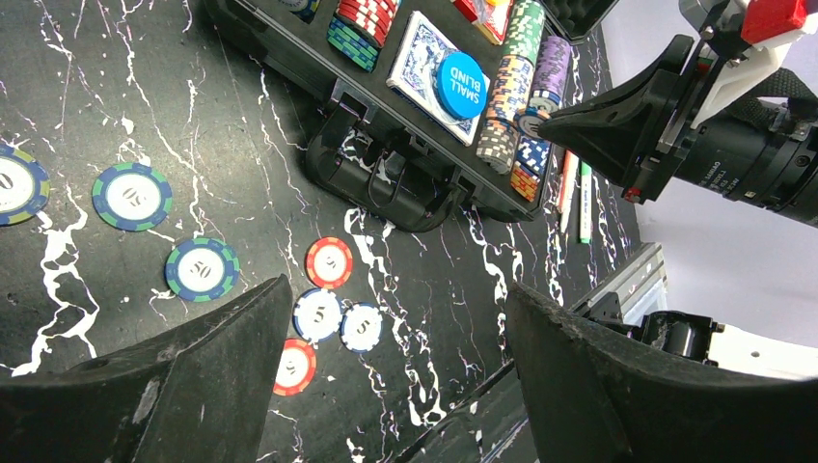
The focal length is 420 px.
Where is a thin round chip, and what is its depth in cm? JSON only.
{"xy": [24, 177], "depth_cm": 20.8}
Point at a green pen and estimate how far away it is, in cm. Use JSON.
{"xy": [586, 214], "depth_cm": 56.7}
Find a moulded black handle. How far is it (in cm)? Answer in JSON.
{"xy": [333, 171], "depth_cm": 30.6}
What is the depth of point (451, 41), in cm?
34.1
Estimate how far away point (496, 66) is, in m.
0.38
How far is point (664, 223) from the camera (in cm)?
70.9
